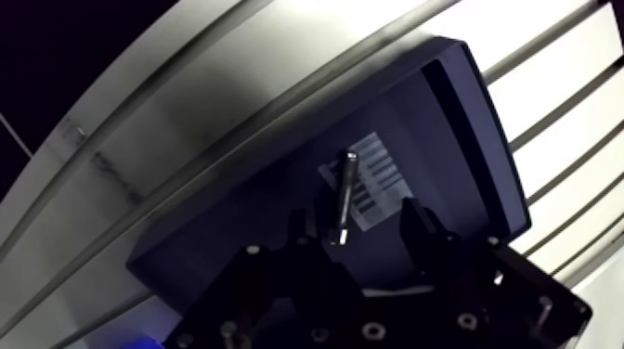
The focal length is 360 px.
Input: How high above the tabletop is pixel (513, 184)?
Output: Approx. 2.9 centimetres
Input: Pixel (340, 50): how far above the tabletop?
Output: Approx. 0.0 centimetres
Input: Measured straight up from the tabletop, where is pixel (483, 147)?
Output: Approx. 2.9 centimetres
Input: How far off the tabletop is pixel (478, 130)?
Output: Approx. 2.9 centimetres
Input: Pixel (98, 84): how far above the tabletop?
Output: Approx. 0.0 centimetres
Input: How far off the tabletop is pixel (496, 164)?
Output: Approx. 2.9 centimetres
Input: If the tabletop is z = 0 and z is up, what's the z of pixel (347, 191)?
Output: Approx. 1.6 centimetres
